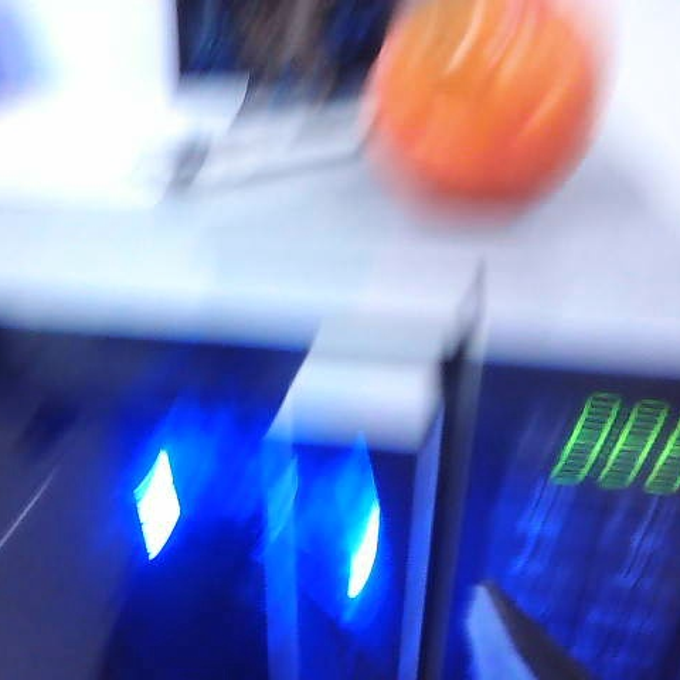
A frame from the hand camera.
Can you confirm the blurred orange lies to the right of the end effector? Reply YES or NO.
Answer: YES.
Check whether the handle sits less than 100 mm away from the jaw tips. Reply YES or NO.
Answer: YES.
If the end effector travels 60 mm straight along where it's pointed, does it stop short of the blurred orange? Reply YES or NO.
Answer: YES.
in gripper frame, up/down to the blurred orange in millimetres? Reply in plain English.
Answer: The up/down move of the end effector in its own frame that lines it up with the blurred orange is 44 mm up.
